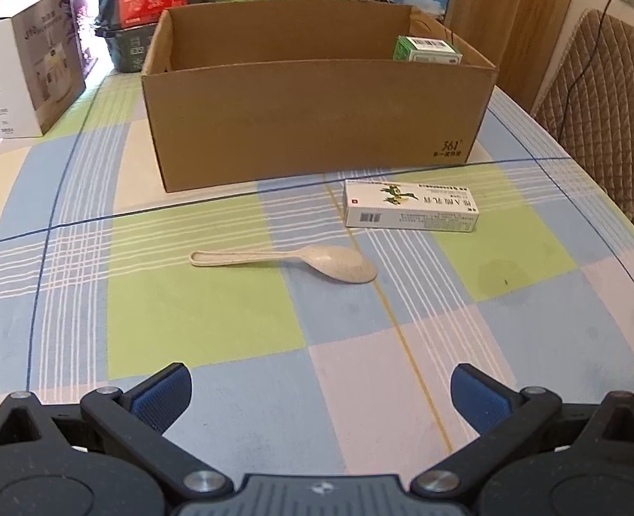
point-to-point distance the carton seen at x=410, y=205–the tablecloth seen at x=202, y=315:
7.9 in
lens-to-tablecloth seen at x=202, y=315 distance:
11.5 in
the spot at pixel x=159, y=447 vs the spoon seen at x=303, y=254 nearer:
The spot at pixel x=159, y=447
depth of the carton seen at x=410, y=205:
13.7 in
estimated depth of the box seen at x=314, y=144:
14.7 in
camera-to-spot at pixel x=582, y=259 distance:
14.2 in
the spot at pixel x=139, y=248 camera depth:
12.9 in
